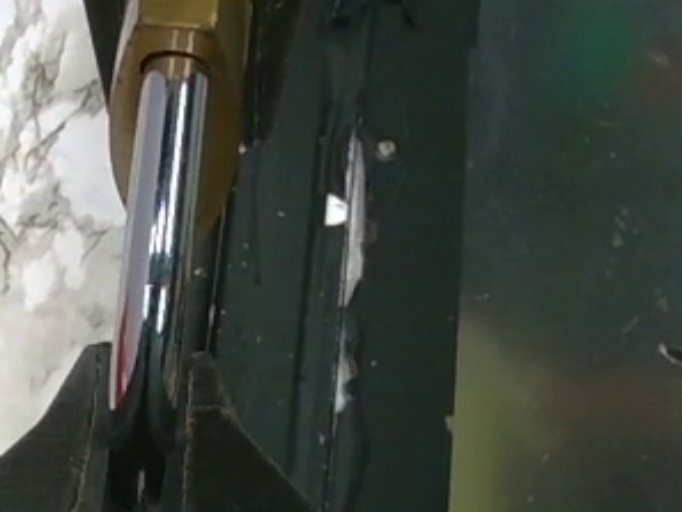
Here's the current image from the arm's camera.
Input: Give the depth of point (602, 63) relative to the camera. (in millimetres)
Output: 537 mm
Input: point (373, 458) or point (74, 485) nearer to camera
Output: Point (74, 485)
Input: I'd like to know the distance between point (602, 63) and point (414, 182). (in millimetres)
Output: 148 mm
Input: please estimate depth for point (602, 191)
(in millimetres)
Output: 520 mm
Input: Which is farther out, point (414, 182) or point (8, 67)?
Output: Point (414, 182)
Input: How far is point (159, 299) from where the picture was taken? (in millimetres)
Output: 102 mm
